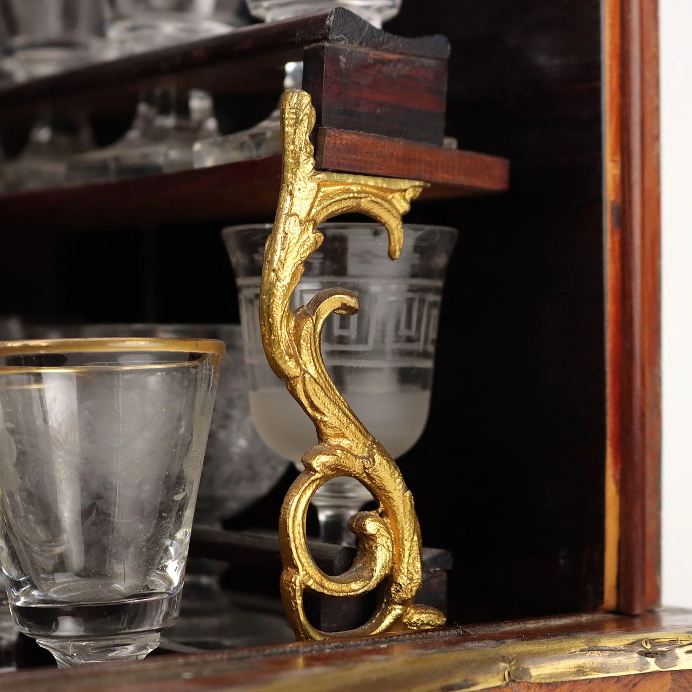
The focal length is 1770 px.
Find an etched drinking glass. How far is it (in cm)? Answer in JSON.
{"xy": [351, 343], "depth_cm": 46.5}
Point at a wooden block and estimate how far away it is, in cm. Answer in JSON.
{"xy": [378, 91], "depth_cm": 45.3}
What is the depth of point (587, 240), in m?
0.47
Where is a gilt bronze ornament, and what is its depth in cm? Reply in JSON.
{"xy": [321, 397], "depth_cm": 43.9}
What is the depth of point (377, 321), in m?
0.47
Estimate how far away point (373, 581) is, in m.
0.44
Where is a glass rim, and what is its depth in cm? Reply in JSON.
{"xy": [346, 225], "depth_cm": 46.2}
